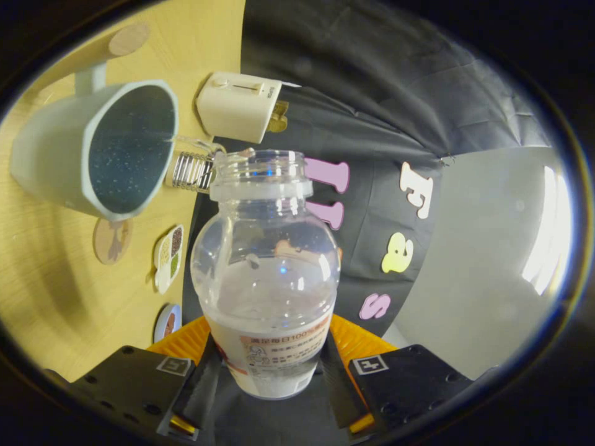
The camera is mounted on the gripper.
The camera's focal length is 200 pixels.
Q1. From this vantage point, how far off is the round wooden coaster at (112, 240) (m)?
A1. approximately 0.168 m

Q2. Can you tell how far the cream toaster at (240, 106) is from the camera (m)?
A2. approximately 0.315 m

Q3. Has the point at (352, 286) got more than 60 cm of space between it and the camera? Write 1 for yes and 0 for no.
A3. 1

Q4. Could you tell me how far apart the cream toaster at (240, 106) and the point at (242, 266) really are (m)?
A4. approximately 0.375 m

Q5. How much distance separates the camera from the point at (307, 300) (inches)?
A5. approximately 2.8 in

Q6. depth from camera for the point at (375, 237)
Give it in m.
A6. approximately 0.999 m

